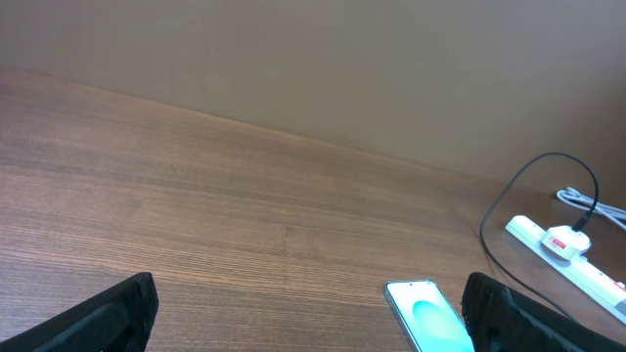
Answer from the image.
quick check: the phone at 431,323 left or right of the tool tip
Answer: right
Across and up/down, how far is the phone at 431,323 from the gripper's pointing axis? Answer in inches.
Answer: right: 4.7 inches / down: 7.8 inches
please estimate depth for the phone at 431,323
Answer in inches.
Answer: about 12.4 inches
